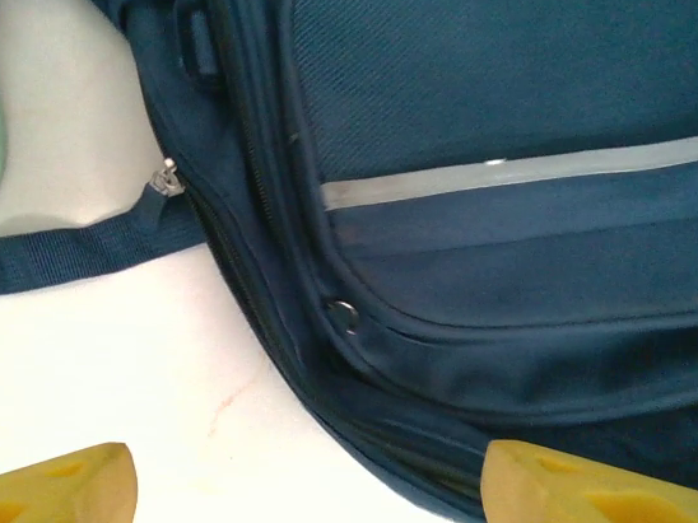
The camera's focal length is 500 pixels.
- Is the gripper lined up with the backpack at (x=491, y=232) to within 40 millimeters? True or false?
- False
